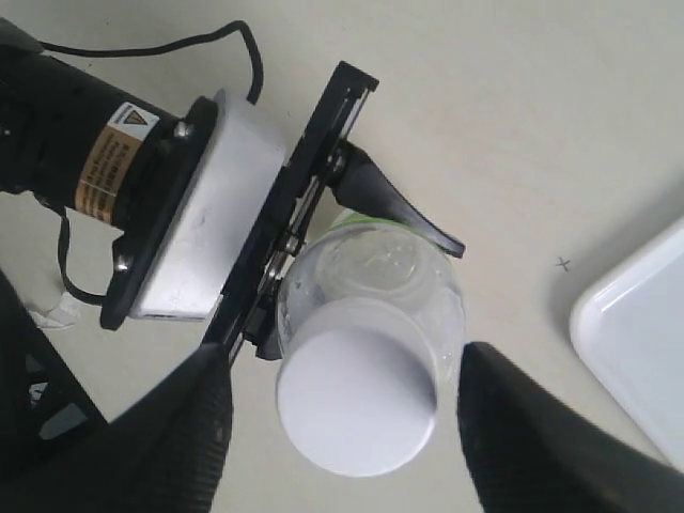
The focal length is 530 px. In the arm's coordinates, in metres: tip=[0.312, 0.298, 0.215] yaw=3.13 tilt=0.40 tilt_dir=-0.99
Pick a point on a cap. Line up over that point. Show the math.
Cap: pixel (355, 402)
Where the gripper would land: (352, 377)
Offset right in the picture: about 0.001 m
Offset up in the picture: about -0.006 m
Picture right, in the arm's axes = (cos(yaw), sin(yaw)) = (cos(3.13), sin(3.13)) = (-1.000, 0.012)
Picture up, in the arm's axes = (-sin(yaw), cos(yaw)) = (-0.012, -1.000)
Move = offset right * picture right + offset up * picture up = 0.001 * (-1.000, 0.012) + (-0.006) * (-0.012, -1.000) = (-0.001, 0.006) m
Goal = tip + move = (0.312, 0.298) + (-0.001, 0.006) = (0.311, 0.304) m
Length of the move = sqrt((-0.001)^2 + 0.006^2) = 0.006 m
Lined up before moving (within 0.02 m)? 0.006 < 0.02, so yes
